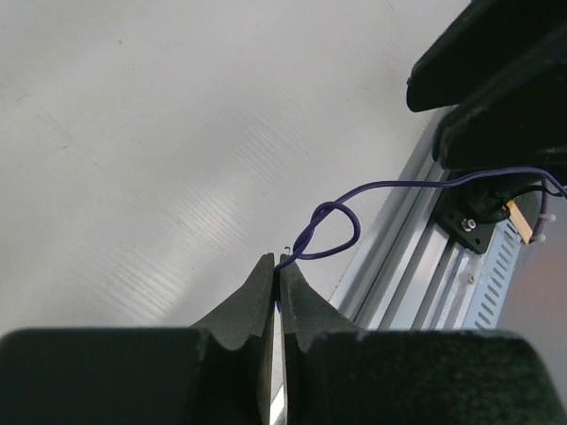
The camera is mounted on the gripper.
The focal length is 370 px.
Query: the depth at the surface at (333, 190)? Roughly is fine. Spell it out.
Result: Thirty-three centimetres.
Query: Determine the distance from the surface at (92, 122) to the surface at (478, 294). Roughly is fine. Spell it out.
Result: Thirty-eight centimetres.
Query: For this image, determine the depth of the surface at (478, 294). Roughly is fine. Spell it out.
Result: Thirty-seven centimetres.
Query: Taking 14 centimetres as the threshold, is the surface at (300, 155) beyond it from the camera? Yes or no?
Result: Yes.
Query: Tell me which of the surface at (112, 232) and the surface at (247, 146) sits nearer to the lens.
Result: The surface at (112, 232).
